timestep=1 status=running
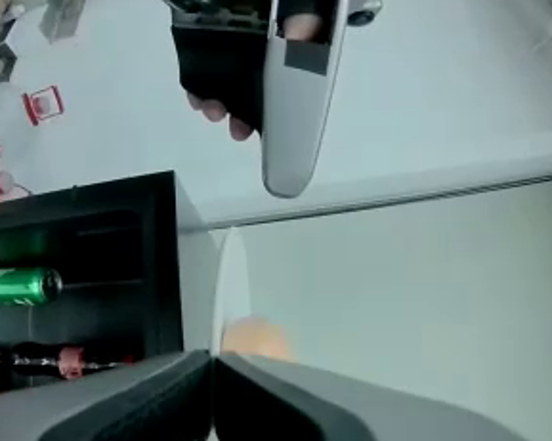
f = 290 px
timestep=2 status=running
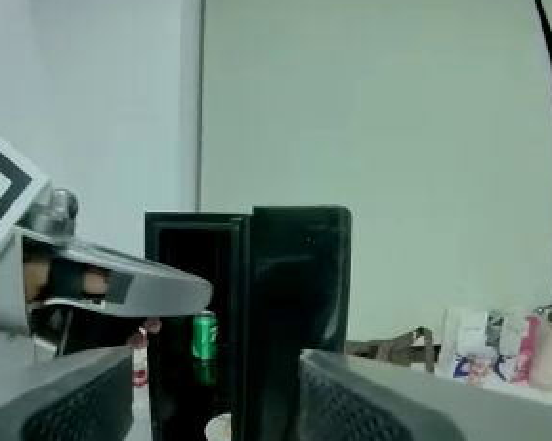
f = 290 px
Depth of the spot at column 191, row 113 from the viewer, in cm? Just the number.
114.4
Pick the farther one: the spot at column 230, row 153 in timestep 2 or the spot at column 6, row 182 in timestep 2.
spot at column 230, row 153 in timestep 2
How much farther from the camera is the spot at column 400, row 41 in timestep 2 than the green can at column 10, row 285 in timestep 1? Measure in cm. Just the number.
79.3
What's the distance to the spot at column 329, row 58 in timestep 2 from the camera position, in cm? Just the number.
115.4
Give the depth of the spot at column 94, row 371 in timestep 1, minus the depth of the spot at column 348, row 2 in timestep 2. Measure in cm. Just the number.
-77.1
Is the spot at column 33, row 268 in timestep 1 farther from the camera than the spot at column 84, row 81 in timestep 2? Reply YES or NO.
NO
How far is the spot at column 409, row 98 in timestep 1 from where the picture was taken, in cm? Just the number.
92.0
